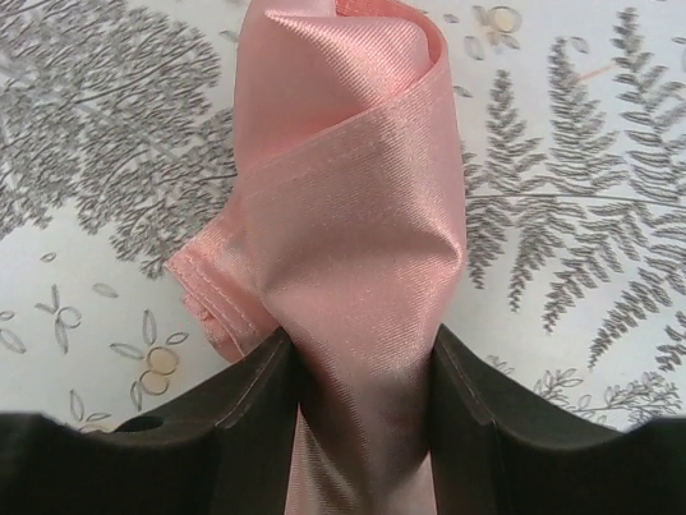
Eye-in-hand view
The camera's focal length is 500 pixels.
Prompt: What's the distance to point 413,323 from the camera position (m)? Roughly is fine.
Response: 0.12 meters.

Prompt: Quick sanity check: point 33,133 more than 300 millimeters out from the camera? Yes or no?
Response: No.

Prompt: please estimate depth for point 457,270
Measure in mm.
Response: 119 millimeters.

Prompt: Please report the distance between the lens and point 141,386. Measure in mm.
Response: 160 millimeters.

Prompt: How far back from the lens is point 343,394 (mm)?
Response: 120 millimeters.

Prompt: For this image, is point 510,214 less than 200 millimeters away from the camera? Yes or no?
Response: Yes.

